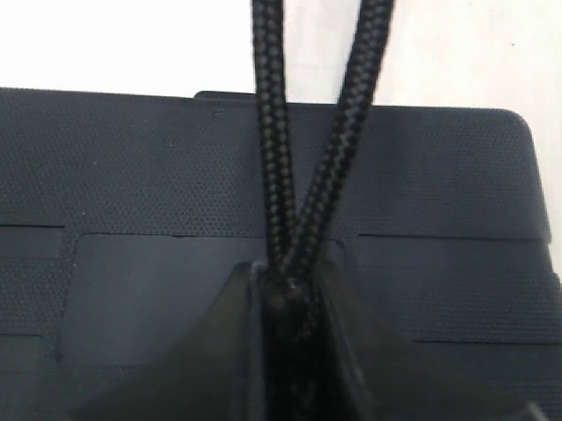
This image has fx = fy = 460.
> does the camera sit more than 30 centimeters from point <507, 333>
Nope
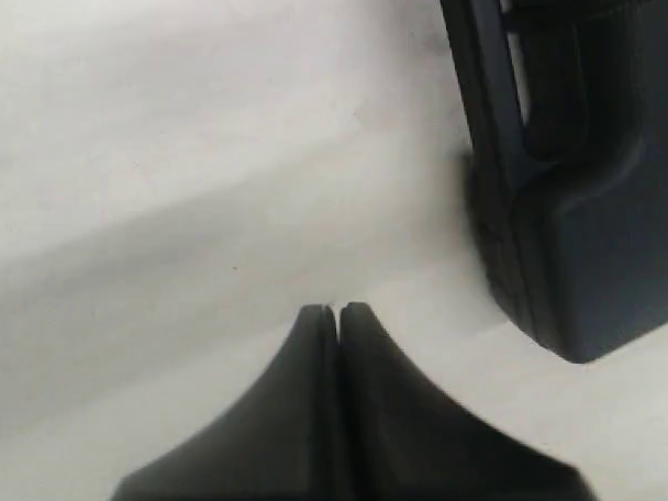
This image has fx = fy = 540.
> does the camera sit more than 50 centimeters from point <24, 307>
Nope
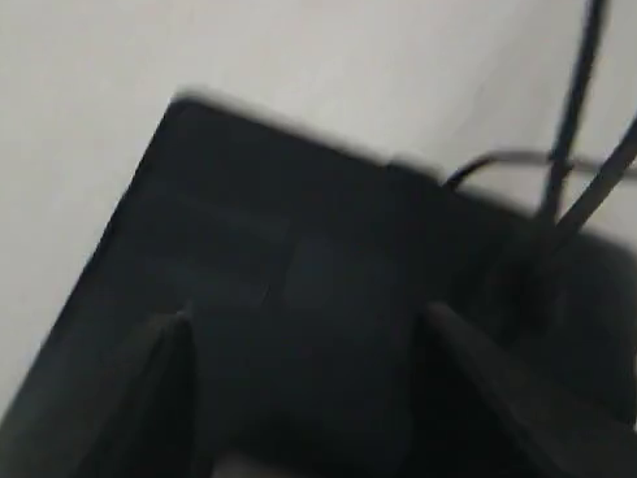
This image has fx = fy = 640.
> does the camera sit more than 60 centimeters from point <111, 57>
Nope
